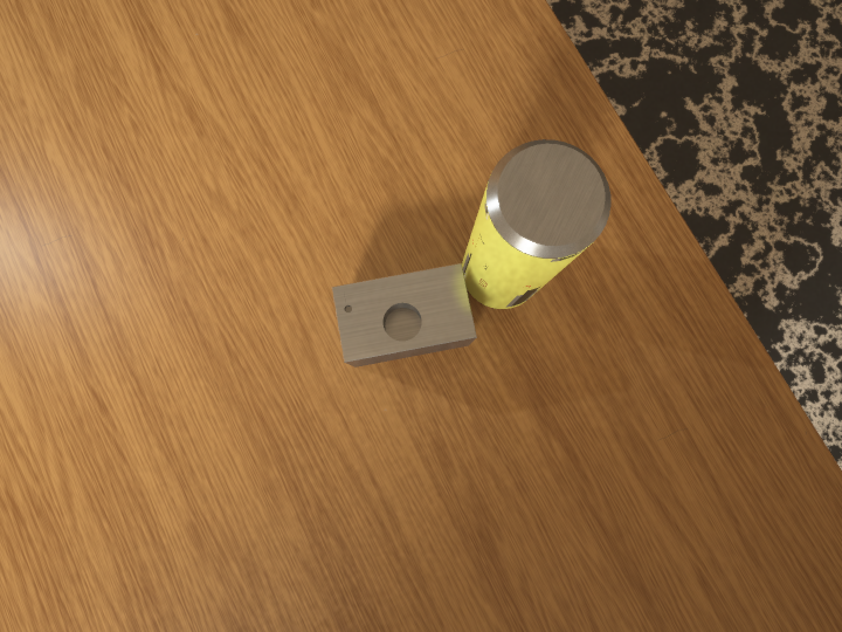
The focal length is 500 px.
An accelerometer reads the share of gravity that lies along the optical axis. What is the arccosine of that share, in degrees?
9 degrees
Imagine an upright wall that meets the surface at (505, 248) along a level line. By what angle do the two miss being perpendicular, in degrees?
89 degrees
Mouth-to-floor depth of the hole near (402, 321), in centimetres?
1.6 cm
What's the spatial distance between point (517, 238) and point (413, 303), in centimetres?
9.4 cm
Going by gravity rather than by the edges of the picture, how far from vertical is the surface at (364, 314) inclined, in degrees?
90 degrees
